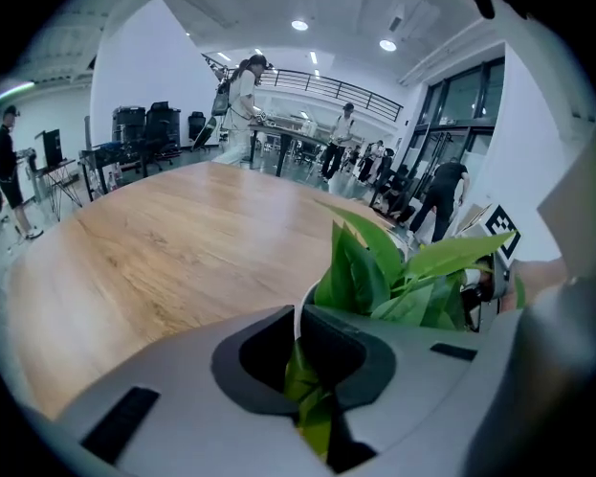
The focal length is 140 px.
Is the point at x=184, y=136 set back farther from the camera than the point at x=198, y=313? True or false?
=> true
Tell which is farther away: the point at x=214, y=214 or the point at x=273, y=190.
=> the point at x=273, y=190
I'd like to know the distance between the point at x=226, y=211 and the point at x=400, y=127. [inches]
=> 262.9 inches
What depth does the camera see the point at x=400, y=127 at? [inches]
=> 152.7 inches
